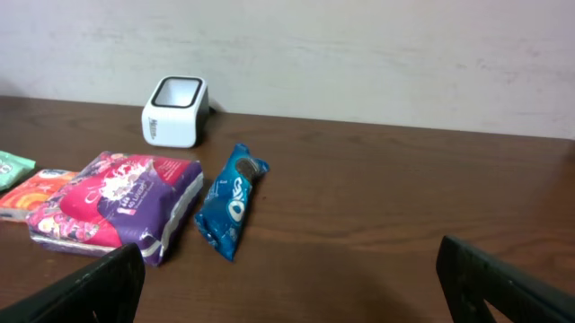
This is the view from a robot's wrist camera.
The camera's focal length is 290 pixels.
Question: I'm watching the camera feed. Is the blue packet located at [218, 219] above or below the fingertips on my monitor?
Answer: above

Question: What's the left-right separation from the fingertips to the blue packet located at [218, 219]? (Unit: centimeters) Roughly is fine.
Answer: 7cm to the left

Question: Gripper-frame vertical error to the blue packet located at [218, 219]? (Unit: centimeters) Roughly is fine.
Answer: 11cm down

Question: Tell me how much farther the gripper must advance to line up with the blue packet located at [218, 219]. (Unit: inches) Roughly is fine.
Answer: 7in

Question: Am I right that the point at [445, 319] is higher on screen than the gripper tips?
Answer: no

